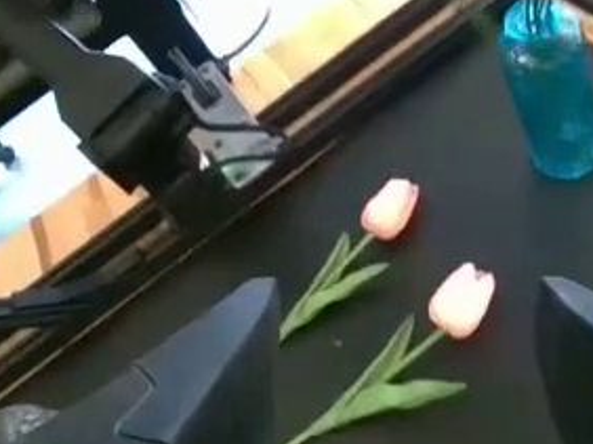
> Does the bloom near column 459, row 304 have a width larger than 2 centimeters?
Yes.
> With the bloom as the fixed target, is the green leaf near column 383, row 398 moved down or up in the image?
Up.
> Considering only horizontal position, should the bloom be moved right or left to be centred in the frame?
Left.
